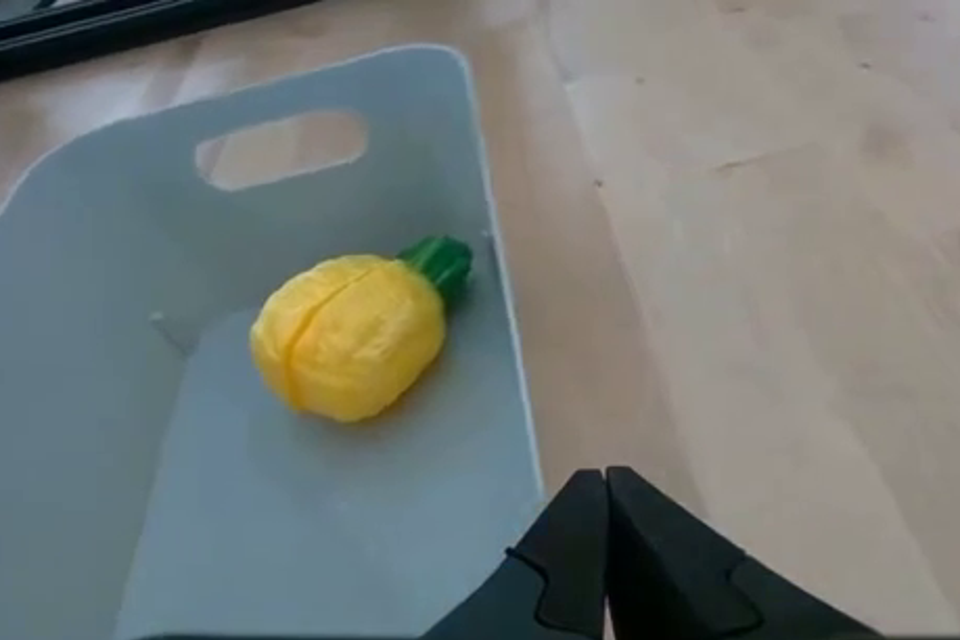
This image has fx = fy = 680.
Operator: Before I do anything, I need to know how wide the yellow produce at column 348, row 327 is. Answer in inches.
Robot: approx. 2.3in
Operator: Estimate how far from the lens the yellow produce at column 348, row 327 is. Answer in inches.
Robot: approx. 7.7in
